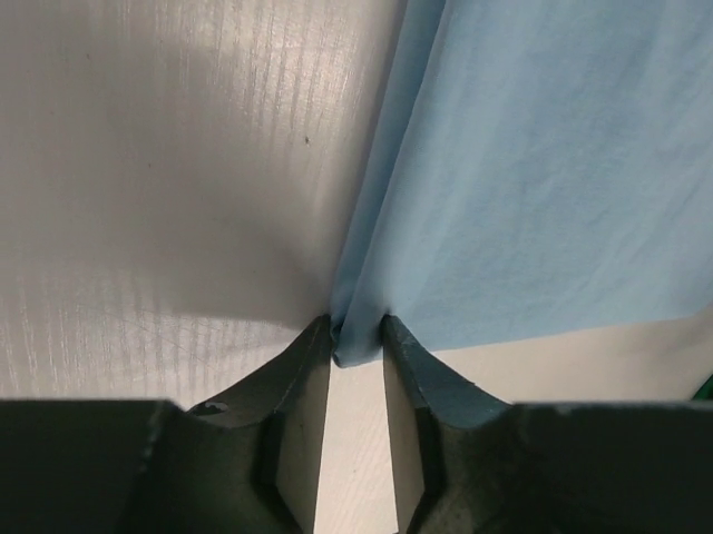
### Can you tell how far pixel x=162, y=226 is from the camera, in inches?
Roughly 4.3 inches

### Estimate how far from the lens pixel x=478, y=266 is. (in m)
Roughly 0.159 meters

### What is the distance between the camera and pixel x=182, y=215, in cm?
Roughly 10.9 centimeters

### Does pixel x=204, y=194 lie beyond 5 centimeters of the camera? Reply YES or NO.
YES

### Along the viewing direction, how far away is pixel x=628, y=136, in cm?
Roughly 15.9 centimeters

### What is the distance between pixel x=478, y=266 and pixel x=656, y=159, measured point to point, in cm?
Roughly 8.8 centimeters

